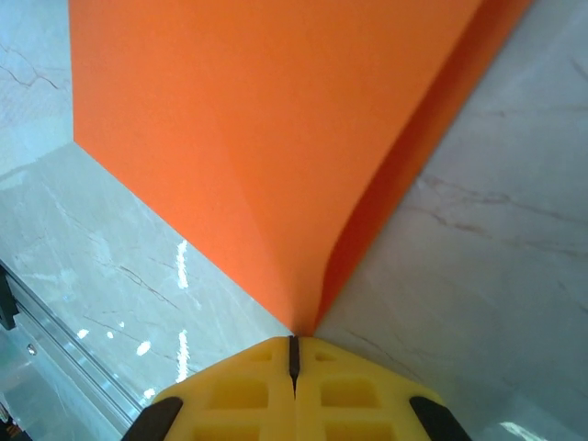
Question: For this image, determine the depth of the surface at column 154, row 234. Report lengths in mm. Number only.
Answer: 115

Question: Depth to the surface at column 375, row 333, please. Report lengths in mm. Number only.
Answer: 77

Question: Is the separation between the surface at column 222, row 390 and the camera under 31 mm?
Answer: no

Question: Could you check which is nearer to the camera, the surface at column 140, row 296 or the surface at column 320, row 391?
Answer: surface at column 320, row 391

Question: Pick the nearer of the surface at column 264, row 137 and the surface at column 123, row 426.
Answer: surface at column 264, row 137

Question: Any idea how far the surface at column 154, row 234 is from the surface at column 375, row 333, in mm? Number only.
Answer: 75

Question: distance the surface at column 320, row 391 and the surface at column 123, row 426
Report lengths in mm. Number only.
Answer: 225

